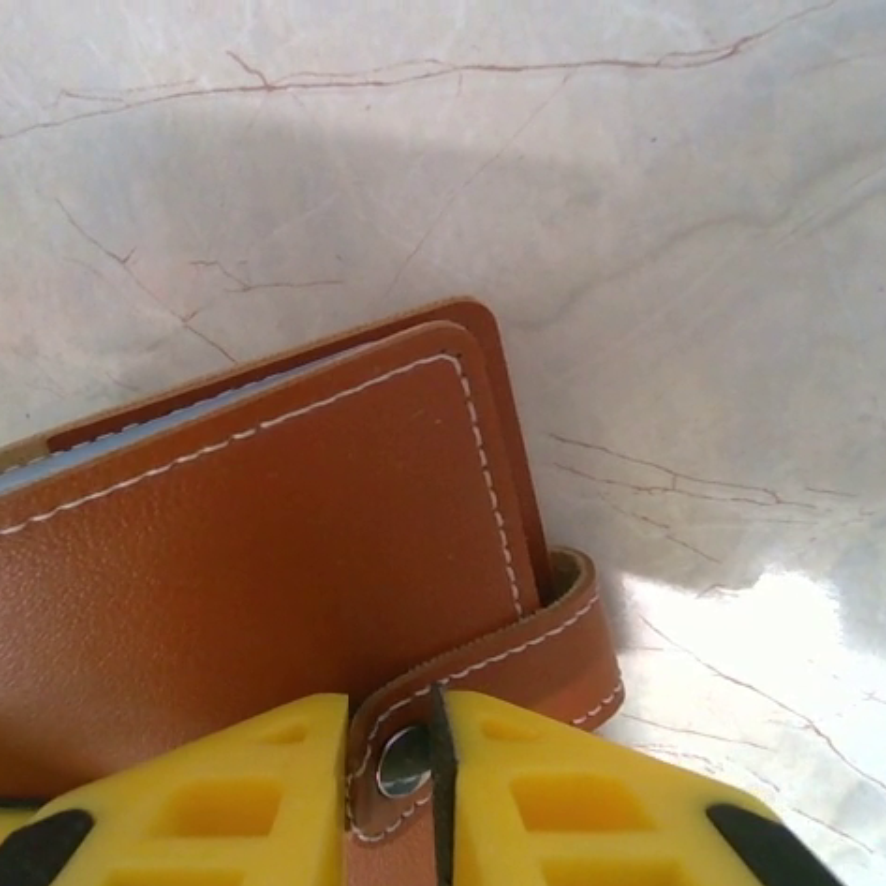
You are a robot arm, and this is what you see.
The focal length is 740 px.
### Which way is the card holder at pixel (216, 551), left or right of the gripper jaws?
left

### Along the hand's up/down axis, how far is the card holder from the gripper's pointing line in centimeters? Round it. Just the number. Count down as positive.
-3

